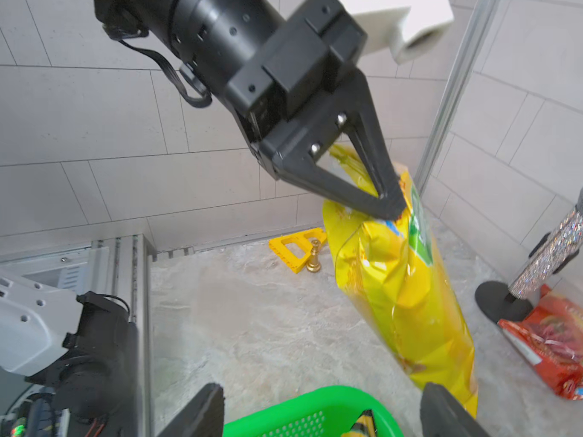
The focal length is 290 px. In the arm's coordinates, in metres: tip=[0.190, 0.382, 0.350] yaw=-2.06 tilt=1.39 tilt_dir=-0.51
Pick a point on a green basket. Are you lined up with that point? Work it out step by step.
Green basket: pixel (279, 430)
Going straight down, the gripper lands: below the image
Error right in the image ≈ -0.020 m
Error up in the image ≈ 0.084 m
Image right, in the arm's axes = (cos(yaw), sin(yaw)) = (cos(-2.06), sin(-2.06)) = (-0.470, -0.883)
Image up, in the arm's axes = (-sin(yaw), cos(yaw)) = (0.883, -0.470)
Move = error right * image right + error up * image up = -0.020 * (-0.470, -0.883) + 0.084 * (0.883, -0.470) = (0.084, -0.022) m
Goal = tip + move = (0.190, 0.382) + (0.084, -0.022) = (0.274, 0.360) m
Length of the move = sqrt(0.084^2 + (-0.022)^2) = 0.087 m
Lined up (within 0.02 m)? 0.087 >= 0.02, so no
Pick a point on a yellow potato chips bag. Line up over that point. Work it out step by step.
Yellow potato chips bag: pixel (404, 298)
Going straight down, the gripper lands: below the image
Error right in the image ≈ 0.054 m
Error up in the image ≈ 0.074 m
Image right, in the arm's axes = (cos(yaw), sin(yaw)) = (cos(-2.06), sin(-2.06)) = (-0.470, -0.883)
Image up, in the arm's axes = (-sin(yaw), cos(yaw)) = (0.883, -0.470)
Move = error right * image right + error up * image up = 0.054 * (-0.470, -0.883) + 0.074 * (0.883, -0.470) = (0.040, -0.082) m
Goal = tip + move = (0.190, 0.382) + (0.040, -0.082) = (0.230, 0.300) m
Length of the move = sqrt(0.040^2 + (-0.082)^2) = 0.091 m
Lined up already (within 0.02 m)? 0.091 >= 0.02, so no
